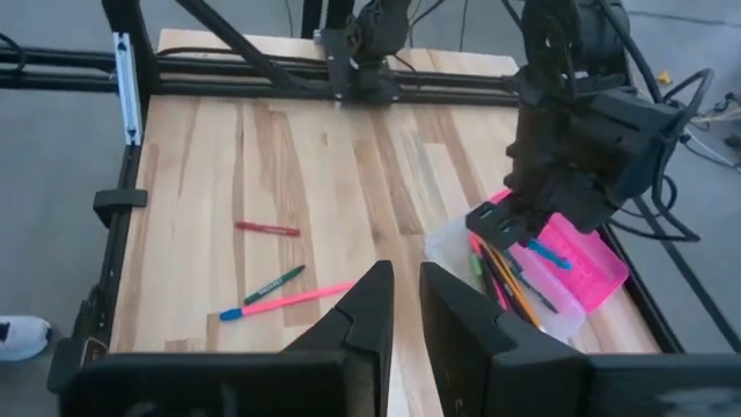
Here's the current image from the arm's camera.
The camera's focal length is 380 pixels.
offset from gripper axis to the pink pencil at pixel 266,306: 138mm to the left, 214mm down
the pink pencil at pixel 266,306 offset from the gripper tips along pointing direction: 293mm
